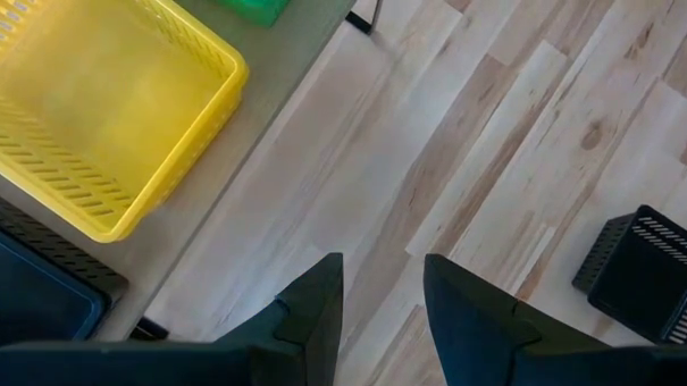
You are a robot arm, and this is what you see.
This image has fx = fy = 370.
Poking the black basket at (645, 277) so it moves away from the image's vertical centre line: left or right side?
Left
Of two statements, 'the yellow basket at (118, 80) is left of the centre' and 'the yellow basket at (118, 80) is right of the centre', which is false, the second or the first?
The second
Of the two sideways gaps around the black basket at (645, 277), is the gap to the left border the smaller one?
No
